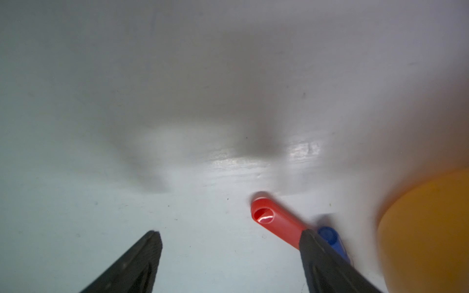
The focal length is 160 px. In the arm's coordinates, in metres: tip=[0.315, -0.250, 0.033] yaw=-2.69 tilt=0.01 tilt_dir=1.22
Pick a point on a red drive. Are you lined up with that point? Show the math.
Red drive: at (277, 220)
Spot straight below the gripper: (233, 203)
Offset right in the picture ~ 0.031 m
Offset up in the picture ~ -0.008 m
Picture right, in the arm's axes = (cos(yaw), sin(yaw)) = (cos(-2.69), sin(-2.69)) = (-0.900, -0.436)
Picture up, in the arm's axes = (-sin(yaw), cos(yaw)) = (0.436, -0.900)
Move = offset right * picture right + offset up * picture up = 0.031 * (-0.900, -0.436) + (-0.008) * (0.436, -0.900) = (-0.031, -0.006) m
Target = tip + move = (0.315, -0.250) + (-0.031, -0.006) = (0.284, -0.256) m
Distance to move = sqrt((-0.031)**2 + (-0.006)**2) = 0.032 m
Lined up (within 0.02 m)? 0.032 >= 0.02, so no
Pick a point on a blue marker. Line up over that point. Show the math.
Blue marker: at (329, 235)
Spot straight below the gripper: (233, 203)
Offset right in the picture ~ 0.070 m
Offset up in the picture ~ -0.022 m
Picture right, in the arm's axes = (cos(yaw), sin(yaw)) = (cos(-2.69), sin(-2.69)) = (-0.900, -0.436)
Picture up, in the arm's axes = (-sin(yaw), cos(yaw)) = (0.436, -0.900)
Move = offset right * picture right + offset up * picture up = 0.070 * (-0.900, -0.436) + (-0.022) * (0.436, -0.900) = (-0.073, -0.011) m
Target = tip + move = (0.315, -0.250) + (-0.073, -0.011) = (0.242, -0.261) m
Distance to move = sqrt((-0.073)**2 + (-0.011)**2) = 0.074 m
Lined up before moving (within 0.02 m)? 0.074 >= 0.02, so no
